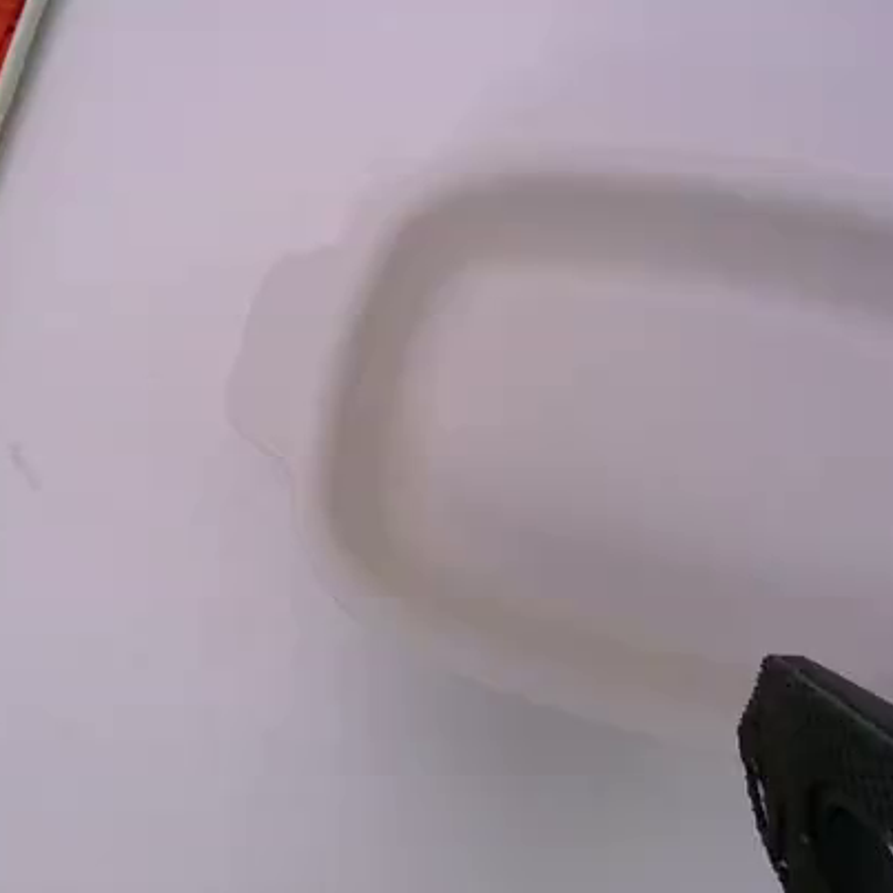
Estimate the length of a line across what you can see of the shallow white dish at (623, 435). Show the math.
Physical size ≈ 14.6 cm
Opposite edges: (632, 176), (632, 725)
Apparent size = 725 − 176 = 549 px
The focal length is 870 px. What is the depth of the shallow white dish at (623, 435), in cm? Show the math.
Distance = focal length × physical size ÷ apparent size = 870 × 14.6 ÷ 549 = 23.1 cm
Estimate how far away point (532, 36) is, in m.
0.295
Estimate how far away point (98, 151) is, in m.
0.317
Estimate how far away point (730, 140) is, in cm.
27.3
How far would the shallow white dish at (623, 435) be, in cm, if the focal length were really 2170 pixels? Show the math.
Distance = focal length × physical size ÷ apparent size = 2170 × 14.6 ÷ 549 = 57.7 cm
